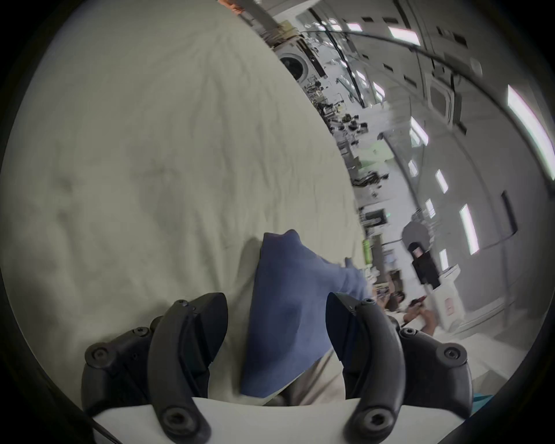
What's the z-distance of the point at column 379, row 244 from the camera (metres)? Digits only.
3.24

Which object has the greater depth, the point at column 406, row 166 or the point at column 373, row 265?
point at column 406, row 166

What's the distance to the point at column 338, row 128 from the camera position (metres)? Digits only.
4.49

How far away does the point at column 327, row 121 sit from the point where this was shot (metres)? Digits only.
5.02

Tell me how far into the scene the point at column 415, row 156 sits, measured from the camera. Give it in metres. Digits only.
7.20

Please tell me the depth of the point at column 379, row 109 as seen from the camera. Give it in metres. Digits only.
5.00

